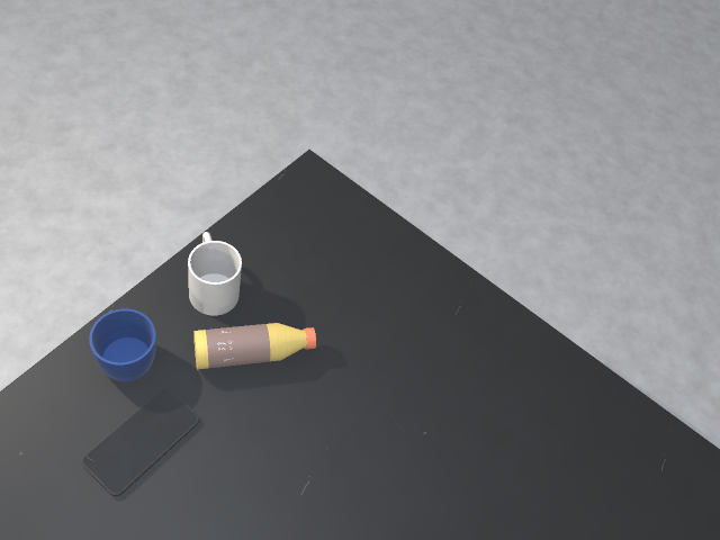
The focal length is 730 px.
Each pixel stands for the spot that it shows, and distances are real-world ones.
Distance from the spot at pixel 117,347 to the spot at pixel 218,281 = 17 centimeters
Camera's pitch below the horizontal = 55 deg
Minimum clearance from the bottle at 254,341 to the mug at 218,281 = 4 centimeters
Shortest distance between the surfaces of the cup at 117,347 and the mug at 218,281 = 8 centimeters
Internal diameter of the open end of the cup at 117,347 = 8 centimeters
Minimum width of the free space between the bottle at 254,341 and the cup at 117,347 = 5 centimeters
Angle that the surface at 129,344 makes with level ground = 0 deg
